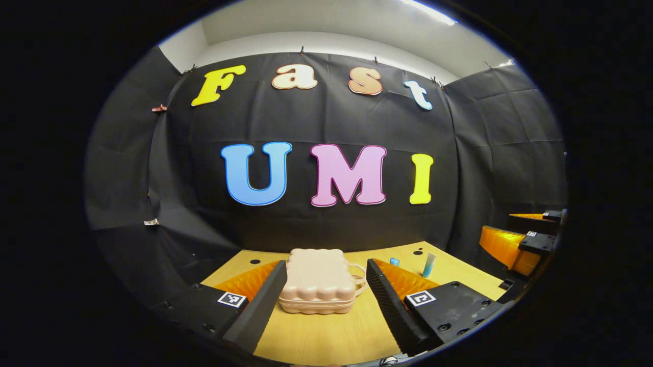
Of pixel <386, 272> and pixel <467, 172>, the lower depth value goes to pixel <386, 272>.
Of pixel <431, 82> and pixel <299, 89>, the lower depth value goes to pixel <299, 89>.
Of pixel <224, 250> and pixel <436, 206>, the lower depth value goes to pixel <224, 250>.
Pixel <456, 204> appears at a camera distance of 863 mm.
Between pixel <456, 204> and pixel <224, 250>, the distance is 1456 mm.
